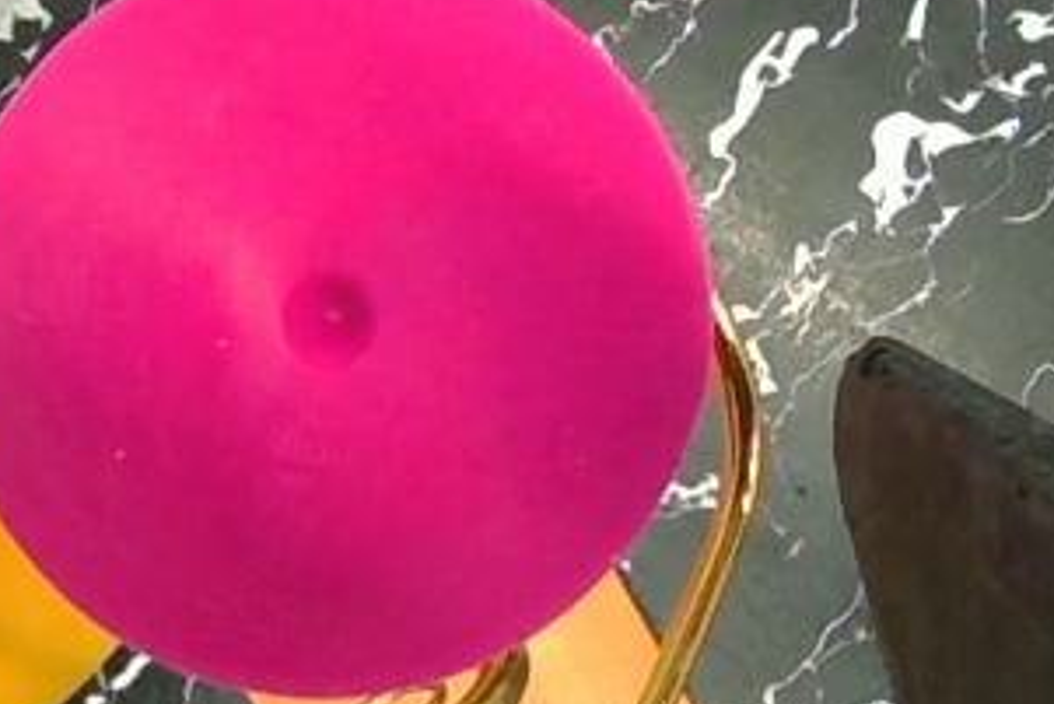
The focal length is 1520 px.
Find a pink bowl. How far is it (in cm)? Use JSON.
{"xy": [327, 274], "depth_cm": 14.3}
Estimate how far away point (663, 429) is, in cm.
14.7
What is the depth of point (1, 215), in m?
0.145
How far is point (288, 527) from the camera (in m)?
0.144
